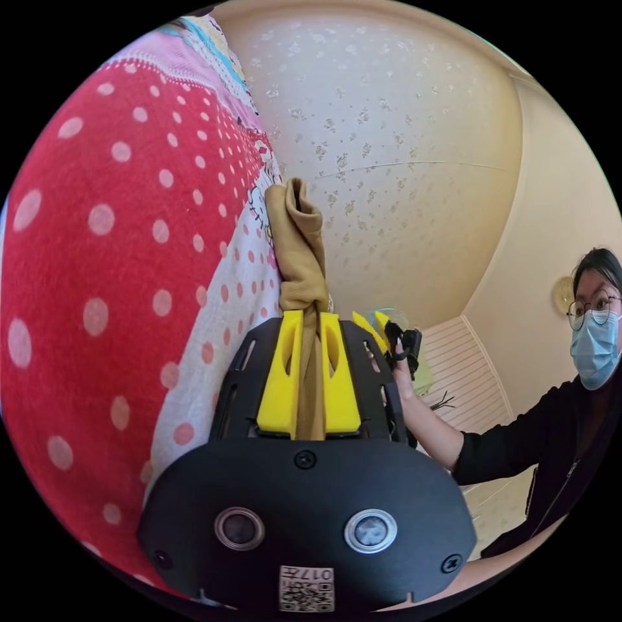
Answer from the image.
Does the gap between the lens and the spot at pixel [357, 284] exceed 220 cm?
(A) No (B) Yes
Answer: (A) No
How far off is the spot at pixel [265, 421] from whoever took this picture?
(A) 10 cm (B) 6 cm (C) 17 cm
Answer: (B) 6 cm
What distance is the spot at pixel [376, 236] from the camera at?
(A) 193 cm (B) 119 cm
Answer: (B) 119 cm
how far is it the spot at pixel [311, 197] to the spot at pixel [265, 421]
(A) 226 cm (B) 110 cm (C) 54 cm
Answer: (B) 110 cm
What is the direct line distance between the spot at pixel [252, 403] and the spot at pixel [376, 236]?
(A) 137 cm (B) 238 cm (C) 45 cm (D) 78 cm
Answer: (A) 137 cm
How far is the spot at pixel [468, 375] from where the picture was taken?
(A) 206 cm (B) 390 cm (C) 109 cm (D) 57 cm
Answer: (A) 206 cm
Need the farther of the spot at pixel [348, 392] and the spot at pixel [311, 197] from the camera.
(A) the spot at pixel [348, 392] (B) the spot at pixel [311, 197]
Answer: (B) the spot at pixel [311, 197]
